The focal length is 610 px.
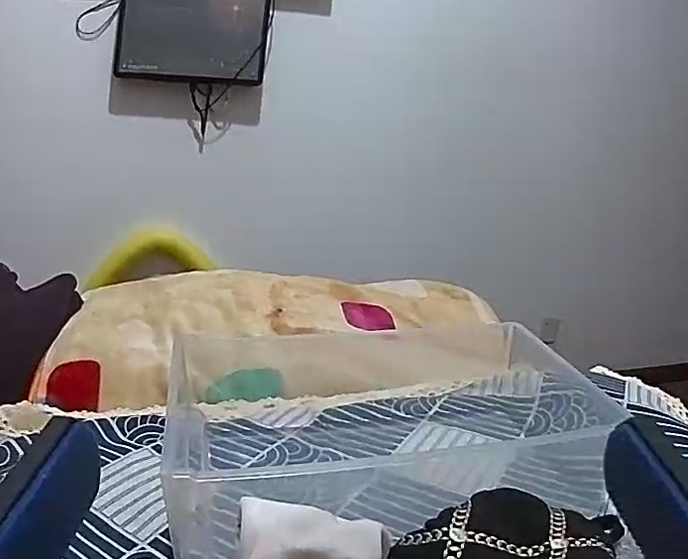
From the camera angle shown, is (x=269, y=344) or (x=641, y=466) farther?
(x=269, y=344)

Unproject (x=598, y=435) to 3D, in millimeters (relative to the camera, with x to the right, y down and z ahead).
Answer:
(138, 87, 306)

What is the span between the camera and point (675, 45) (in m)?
1.899

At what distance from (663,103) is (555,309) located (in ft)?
2.835

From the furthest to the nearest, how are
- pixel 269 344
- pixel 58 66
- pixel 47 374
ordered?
pixel 58 66, pixel 47 374, pixel 269 344

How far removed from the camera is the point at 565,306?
2.050m

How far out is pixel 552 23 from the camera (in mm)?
1757

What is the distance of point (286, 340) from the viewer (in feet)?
1.383

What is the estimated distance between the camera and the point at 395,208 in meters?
1.789

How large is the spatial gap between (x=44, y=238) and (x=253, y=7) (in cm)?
84.8

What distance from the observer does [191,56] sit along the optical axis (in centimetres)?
146.1

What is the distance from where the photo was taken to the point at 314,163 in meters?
1.692

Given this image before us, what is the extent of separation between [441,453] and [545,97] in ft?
5.821

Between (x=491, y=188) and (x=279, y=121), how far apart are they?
2.268ft

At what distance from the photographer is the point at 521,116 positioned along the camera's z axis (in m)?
1.814

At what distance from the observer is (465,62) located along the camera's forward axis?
1.721 m

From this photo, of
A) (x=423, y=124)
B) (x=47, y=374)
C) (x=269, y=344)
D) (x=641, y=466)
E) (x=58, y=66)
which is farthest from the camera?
(x=423, y=124)

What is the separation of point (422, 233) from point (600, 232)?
682 millimetres

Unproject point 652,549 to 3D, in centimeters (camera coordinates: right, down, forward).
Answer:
(5.4, 4.9, 9.1)

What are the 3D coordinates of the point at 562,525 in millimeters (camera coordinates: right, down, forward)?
(101, 116, 255)

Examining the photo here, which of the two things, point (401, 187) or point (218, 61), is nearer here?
point (218, 61)

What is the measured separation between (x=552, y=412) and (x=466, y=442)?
66 mm

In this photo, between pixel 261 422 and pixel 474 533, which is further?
pixel 261 422
